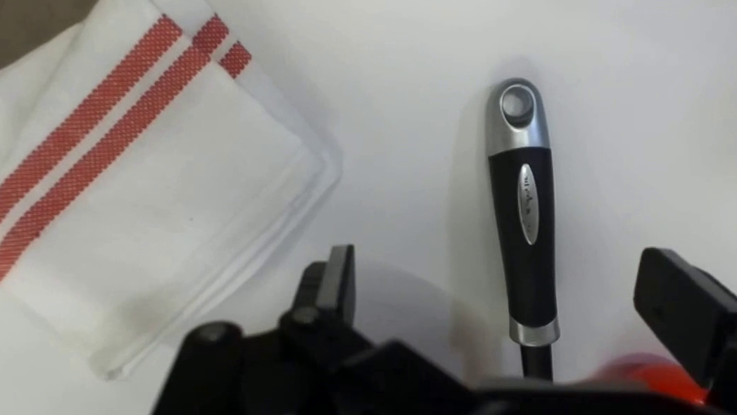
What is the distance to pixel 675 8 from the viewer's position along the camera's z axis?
23.6 cm

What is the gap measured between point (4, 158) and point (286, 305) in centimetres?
15.1

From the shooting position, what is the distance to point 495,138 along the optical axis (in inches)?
9.43

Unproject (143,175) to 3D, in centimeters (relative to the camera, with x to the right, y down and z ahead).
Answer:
(-10.1, -1.5, 23.8)

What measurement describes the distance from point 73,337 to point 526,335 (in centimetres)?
21.2

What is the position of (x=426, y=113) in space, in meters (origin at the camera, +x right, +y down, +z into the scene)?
(0.030, -0.048, 0.262)

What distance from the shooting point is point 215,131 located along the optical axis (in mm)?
239

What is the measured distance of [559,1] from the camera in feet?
0.793

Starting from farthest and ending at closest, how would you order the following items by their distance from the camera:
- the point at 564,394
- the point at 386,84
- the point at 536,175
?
the point at 386,84 > the point at 536,175 > the point at 564,394

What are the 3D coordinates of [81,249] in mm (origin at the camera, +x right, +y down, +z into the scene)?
(-129, 19, 240)

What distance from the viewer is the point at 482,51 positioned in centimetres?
25.1

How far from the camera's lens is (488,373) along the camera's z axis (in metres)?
0.295

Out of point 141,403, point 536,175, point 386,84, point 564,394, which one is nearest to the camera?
point 564,394

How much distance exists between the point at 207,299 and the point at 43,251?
0.244ft

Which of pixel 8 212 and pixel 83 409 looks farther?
pixel 83 409

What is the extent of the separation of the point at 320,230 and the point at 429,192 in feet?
0.206

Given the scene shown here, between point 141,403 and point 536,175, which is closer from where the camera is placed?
point 536,175

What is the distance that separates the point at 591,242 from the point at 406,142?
11.2cm

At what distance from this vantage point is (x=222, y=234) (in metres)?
0.244

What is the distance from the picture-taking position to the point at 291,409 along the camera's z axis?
0.118 m

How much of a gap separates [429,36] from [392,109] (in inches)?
1.56

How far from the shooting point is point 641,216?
0.262 meters

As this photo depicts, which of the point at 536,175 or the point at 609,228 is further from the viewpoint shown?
the point at 609,228
